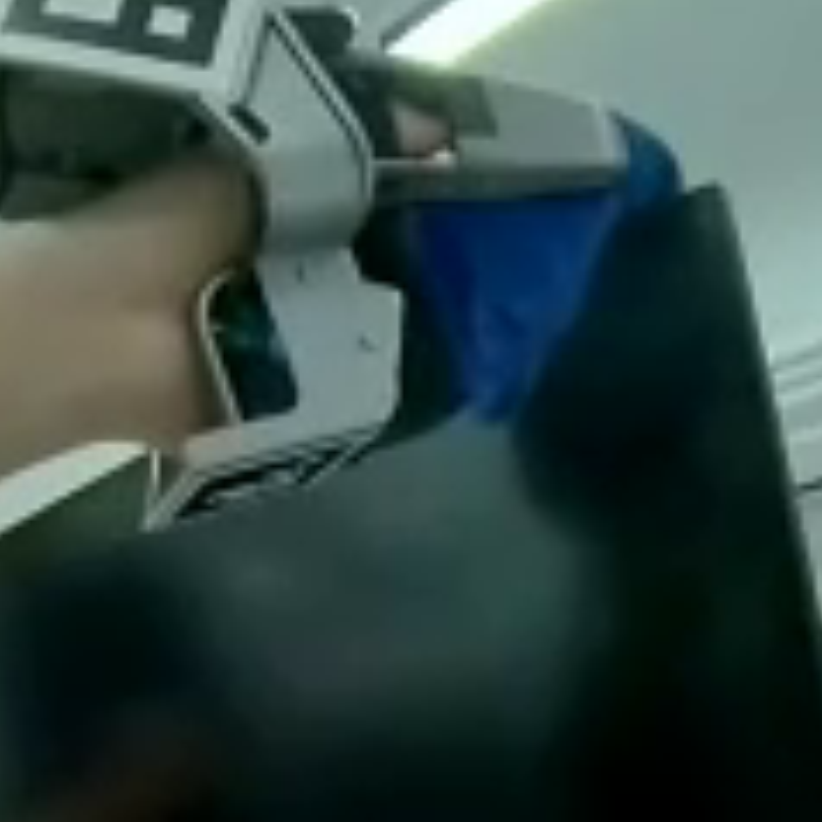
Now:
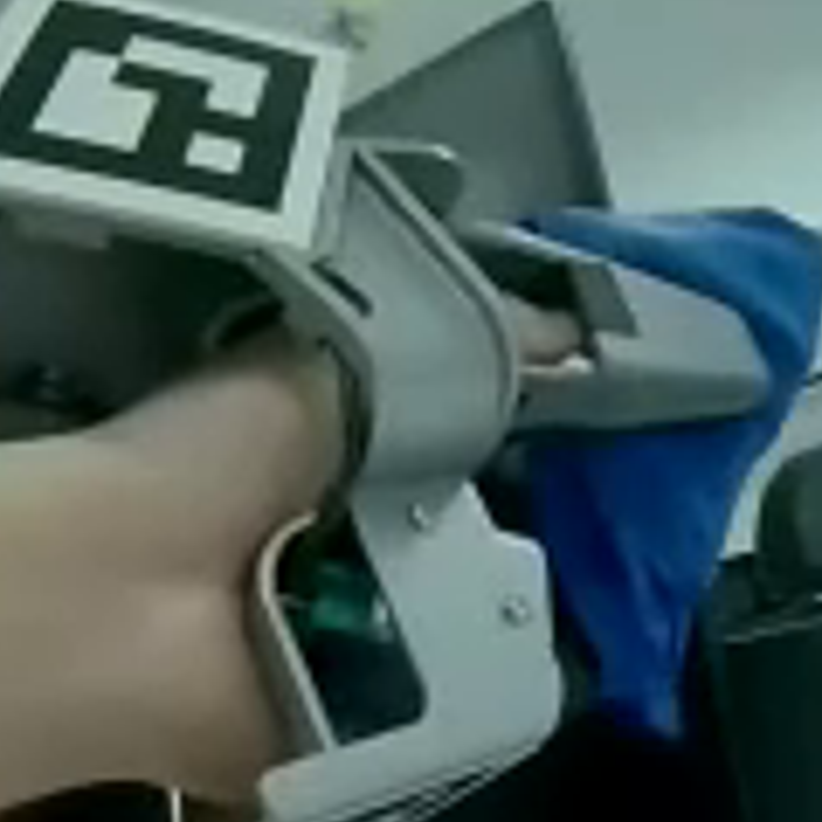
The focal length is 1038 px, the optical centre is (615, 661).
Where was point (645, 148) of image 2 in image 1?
hidden
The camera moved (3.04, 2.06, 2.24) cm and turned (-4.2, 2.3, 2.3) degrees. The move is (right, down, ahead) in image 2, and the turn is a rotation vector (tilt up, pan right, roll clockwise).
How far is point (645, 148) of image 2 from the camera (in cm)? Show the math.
Same point in image 1: hidden, so can't triangulate
Depth by eye ≈ 341.4 cm
